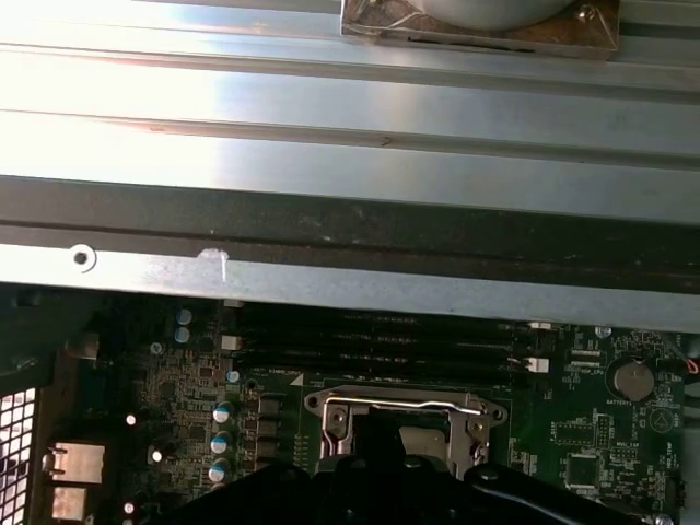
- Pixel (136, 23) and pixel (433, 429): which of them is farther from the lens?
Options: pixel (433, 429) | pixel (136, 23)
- pixel (136, 23)
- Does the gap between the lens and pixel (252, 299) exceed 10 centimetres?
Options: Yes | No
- No
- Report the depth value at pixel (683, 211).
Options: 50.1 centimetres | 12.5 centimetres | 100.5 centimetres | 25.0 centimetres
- 25.0 centimetres
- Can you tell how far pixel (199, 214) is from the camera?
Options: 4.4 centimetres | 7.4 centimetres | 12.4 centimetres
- 7.4 centimetres
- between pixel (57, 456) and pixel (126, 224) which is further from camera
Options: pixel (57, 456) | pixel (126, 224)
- pixel (57, 456)
